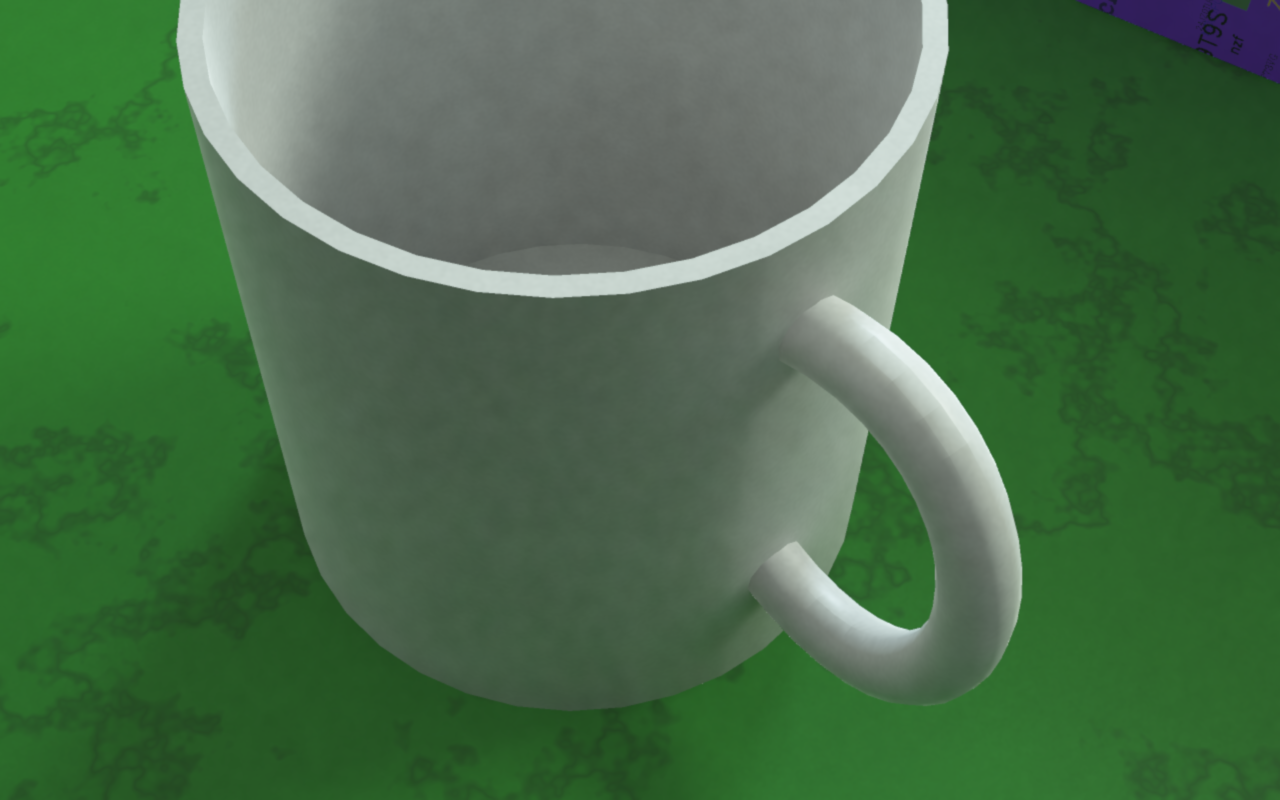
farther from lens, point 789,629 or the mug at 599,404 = point 789,629
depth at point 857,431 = 245 mm
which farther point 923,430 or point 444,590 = point 444,590
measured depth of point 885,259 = 211 mm
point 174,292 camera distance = 308 mm
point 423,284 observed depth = 184 mm
